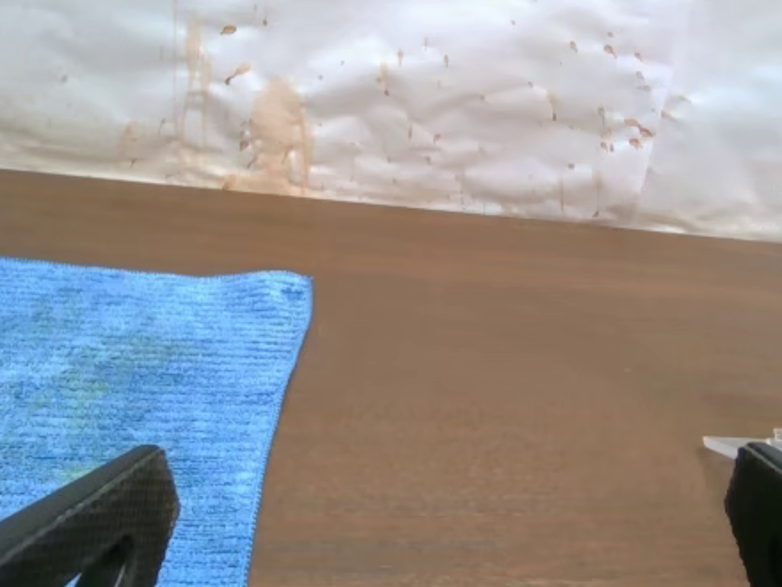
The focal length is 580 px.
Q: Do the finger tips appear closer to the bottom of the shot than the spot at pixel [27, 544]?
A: no
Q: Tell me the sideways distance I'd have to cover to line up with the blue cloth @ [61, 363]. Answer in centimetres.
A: 24.2 to the left
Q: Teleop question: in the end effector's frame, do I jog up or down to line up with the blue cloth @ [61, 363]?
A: down
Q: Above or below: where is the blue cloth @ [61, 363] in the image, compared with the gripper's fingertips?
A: above
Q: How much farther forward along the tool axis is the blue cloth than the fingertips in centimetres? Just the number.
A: 19.9
